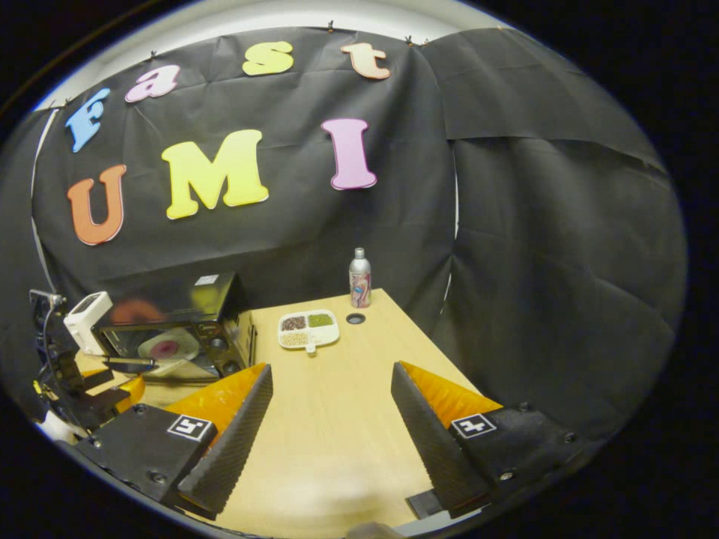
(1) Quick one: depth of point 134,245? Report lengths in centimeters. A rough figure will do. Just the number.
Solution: 49
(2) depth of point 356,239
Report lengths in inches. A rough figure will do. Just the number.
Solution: 30
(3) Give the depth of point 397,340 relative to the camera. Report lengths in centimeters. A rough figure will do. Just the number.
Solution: 55
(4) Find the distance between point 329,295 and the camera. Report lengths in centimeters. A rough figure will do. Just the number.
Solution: 81
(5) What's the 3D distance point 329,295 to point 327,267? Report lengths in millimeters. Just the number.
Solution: 113
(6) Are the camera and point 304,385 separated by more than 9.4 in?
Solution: Yep.
